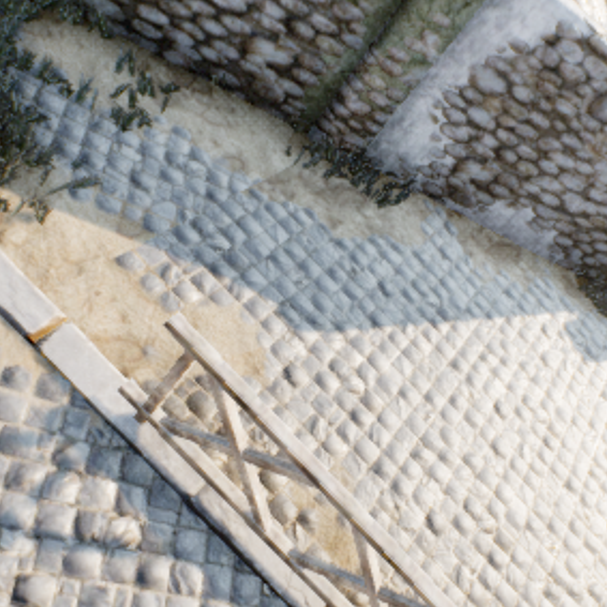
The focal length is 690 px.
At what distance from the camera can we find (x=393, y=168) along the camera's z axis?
30.6 feet

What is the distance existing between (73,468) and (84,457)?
0.11 meters

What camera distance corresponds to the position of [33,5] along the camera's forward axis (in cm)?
767

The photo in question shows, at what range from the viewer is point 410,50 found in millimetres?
7861

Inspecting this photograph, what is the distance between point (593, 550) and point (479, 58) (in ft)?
19.2

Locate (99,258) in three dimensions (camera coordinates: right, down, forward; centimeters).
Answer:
(-177, -38, 634)

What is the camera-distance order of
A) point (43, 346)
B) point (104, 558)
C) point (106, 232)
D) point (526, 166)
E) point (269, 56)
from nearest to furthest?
point (104, 558) → point (43, 346) → point (106, 232) → point (269, 56) → point (526, 166)

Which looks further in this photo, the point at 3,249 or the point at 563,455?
the point at 563,455

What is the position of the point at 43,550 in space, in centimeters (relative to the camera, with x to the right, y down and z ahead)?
(-173, 169, 476)

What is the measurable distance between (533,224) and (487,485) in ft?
14.6

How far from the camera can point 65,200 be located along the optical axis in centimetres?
651

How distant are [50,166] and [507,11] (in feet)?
16.5

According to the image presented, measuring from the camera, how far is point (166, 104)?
7.70 meters

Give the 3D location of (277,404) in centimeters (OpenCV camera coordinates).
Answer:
(-21, 95, 639)

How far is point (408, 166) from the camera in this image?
9290mm

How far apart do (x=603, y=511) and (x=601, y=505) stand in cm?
8

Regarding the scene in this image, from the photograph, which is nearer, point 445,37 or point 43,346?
point 43,346

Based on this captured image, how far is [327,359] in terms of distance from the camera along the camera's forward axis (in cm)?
701

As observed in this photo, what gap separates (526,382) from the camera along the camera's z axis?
851 centimetres

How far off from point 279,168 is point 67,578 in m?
5.17

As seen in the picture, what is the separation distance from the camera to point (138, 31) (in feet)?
26.6

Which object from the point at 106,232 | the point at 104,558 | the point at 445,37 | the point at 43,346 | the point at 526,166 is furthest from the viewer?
the point at 526,166

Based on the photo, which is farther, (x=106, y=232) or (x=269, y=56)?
(x=269, y=56)
